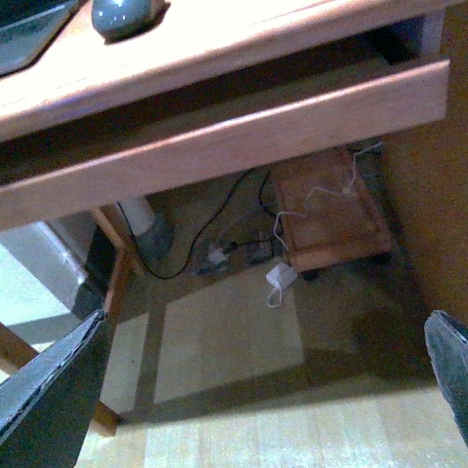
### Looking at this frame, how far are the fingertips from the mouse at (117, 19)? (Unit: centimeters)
36.4

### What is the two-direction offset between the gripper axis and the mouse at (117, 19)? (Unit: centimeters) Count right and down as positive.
-11.7, -6.7

